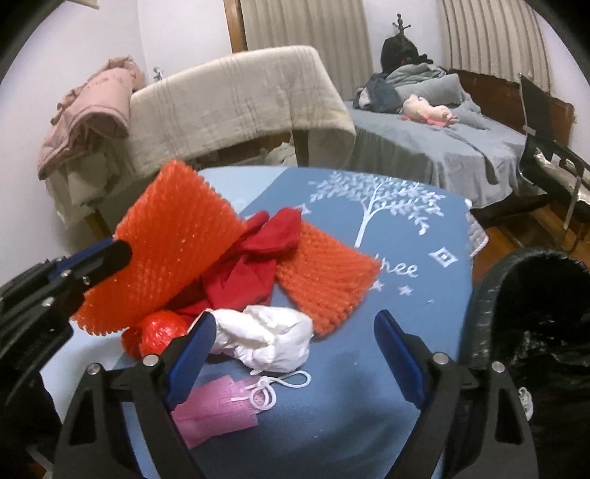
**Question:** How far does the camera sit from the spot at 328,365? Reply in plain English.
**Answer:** The camera is separated from the spot at 328,365 by 5.7 in.

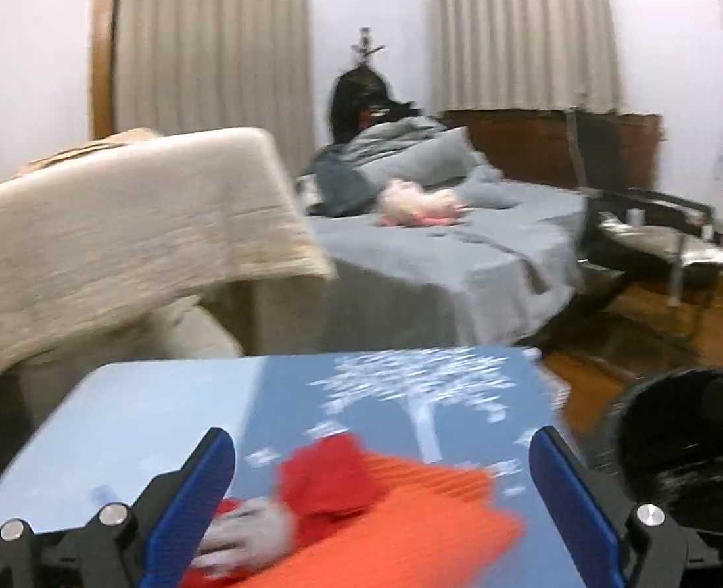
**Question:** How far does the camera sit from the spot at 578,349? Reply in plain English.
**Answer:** The camera is separated from the spot at 578,349 by 54.8 in.

